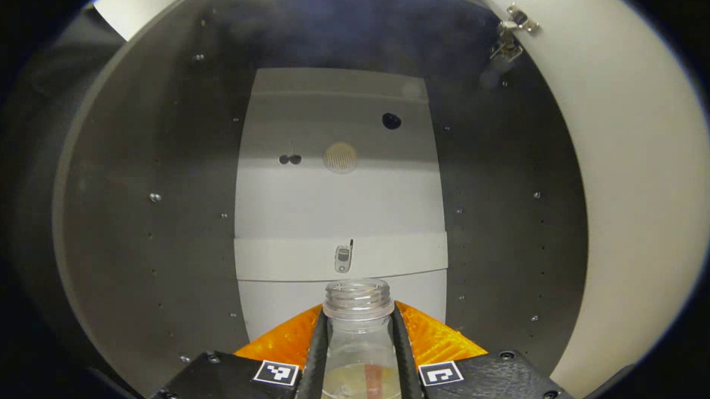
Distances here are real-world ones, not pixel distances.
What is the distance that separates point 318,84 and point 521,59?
1.130 feet

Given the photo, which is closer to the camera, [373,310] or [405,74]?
[373,310]

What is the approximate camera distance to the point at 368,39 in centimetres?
30.9

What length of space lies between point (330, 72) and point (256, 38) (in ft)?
0.558

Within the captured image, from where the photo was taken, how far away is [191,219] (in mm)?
194

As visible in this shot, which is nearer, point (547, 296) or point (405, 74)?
point (547, 296)

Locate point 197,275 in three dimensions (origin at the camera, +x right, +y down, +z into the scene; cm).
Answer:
(-15.7, 8.6, 19.2)

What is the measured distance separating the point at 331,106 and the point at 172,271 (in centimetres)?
36.8

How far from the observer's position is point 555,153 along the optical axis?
0.161m

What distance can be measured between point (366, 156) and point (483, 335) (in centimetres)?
36.1

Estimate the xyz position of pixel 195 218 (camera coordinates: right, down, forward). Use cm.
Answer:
(-15.9, 2.2, 20.2)

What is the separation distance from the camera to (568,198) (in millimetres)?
150

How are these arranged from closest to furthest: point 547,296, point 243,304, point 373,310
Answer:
1. point 373,310
2. point 547,296
3. point 243,304

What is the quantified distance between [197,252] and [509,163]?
351 millimetres

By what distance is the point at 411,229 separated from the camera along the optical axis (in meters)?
0.366

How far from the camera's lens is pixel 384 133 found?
1.305ft

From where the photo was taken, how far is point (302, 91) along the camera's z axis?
39.1 centimetres

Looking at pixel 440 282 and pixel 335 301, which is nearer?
pixel 335 301

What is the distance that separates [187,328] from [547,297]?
337 mm

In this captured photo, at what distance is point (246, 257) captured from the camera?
12.45 inches

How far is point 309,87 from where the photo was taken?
1.296 ft

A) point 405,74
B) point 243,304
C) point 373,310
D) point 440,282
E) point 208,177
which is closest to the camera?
point 373,310

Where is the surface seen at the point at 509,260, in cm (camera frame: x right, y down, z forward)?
(17.8, 8.1, 23.1)
